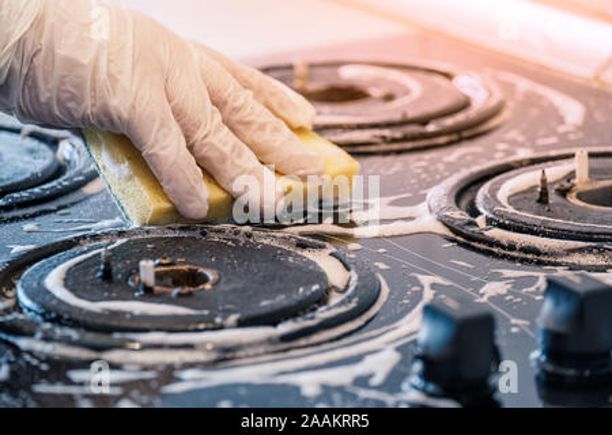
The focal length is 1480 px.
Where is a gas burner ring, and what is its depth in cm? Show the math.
Pixel: (393, 103)
Endpoints: (265, 71), (502, 112)
Apparent size = sqrt((502 - 265)^2 + (112 - 71)^2) = 241 px
Real size: about 12.8 cm
Depth = focal length * real size / apparent size = 1480 * 12.8 / 241 = 78.6 cm
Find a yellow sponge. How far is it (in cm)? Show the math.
Pixel: (157, 200)
Endpoints: (105, 181), (358, 170)
Apparent size = sqrt((358 - 105)^2 + (181 - 170)^2) = 253 px
Real size: about 10.7 cm
Depth = focal length * real size / apparent size = 1480 * 10.7 / 253 = 62.6 cm
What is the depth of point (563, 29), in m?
0.859
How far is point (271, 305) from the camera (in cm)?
52.6
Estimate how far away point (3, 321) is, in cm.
52.8
